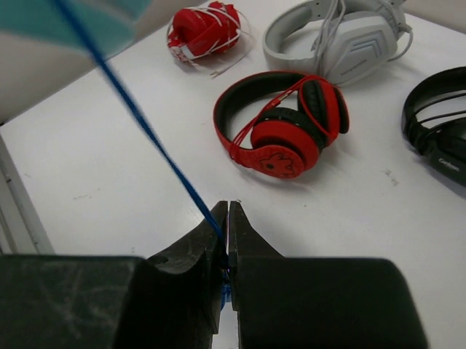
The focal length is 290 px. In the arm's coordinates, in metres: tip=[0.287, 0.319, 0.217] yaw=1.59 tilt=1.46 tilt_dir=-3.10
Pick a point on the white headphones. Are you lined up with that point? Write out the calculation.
White headphones: pixel (360, 33)
Where the gripper would land if lowered vertically: (263, 289)
Error right in the image ≈ 0.148 m
Error up in the image ≈ 0.294 m
Image right, in the arm's axes = (cos(yaw), sin(yaw)) = (cos(1.59), sin(1.59)) = (-0.019, 1.000)
Image up, in the arm's axes = (-sin(yaw), cos(yaw)) = (-1.000, -0.019)
Move = error right * image right + error up * image up = 0.148 * (-0.019, 1.000) + 0.294 * (-1.000, -0.019) = (-0.297, 0.142) m
Goal = tip + move = (0.287, 0.319) + (-0.297, 0.142) = (-0.010, 0.461) m
Length of the move = sqrt((-0.297)^2 + 0.142^2) = 0.329 m
Lined up (within 0.02 m)? 0.329 >= 0.02, so no
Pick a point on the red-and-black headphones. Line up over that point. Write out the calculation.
Red-and-black headphones: pixel (288, 137)
Where the gripper would land if lowered vertically: (263, 289)
Error right in the image ≈ 0.041 m
Error up in the image ≈ 0.141 m
Image right, in the arm's axes = (cos(yaw), sin(yaw)) = (cos(1.59), sin(1.59)) = (-0.019, 1.000)
Image up, in the arm's axes = (-sin(yaw), cos(yaw)) = (-1.000, -0.019)
Move = error right * image right + error up * image up = 0.041 * (-0.019, 1.000) + 0.141 * (-1.000, -0.019) = (-0.142, 0.038) m
Goal = tip + move = (0.287, 0.319) + (-0.142, 0.038) = (0.145, 0.357) m
Length of the move = sqrt((-0.142)^2 + 0.038^2) = 0.147 m
Lined up already (within 0.02 m)? 0.147 >= 0.02, so no
